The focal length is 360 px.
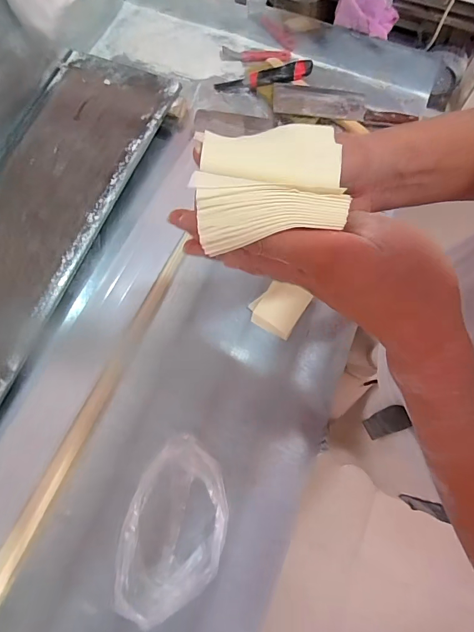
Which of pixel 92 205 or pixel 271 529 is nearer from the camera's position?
pixel 271 529

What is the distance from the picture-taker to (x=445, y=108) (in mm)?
1813

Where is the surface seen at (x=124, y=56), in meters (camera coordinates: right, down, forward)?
(-0.272, -0.637, 0.871)

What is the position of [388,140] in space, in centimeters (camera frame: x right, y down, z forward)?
(11.6, -13.4, 26.3)

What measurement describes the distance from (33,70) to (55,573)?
0.987 meters

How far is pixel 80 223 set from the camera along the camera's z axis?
72.6 cm

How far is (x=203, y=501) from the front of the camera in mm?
607

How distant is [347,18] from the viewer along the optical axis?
2.480 feet

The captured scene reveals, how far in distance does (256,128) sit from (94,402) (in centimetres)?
66.7

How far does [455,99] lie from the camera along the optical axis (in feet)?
5.660

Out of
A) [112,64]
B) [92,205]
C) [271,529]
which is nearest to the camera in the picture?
[271,529]

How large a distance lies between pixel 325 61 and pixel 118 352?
0.862m

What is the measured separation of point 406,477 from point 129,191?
2.391ft

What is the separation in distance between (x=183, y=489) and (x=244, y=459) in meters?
0.109

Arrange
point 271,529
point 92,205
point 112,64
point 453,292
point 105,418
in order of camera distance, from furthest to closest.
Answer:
point 112,64 > point 92,205 > point 105,418 > point 271,529 > point 453,292

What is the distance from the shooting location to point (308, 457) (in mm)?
612

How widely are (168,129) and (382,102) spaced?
0.510 meters

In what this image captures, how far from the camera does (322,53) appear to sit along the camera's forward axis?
88.3 centimetres

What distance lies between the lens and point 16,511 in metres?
0.614

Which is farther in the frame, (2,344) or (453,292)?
(2,344)

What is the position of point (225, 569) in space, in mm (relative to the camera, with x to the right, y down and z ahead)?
(-15, 375, 567)

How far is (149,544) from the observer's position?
589 millimetres
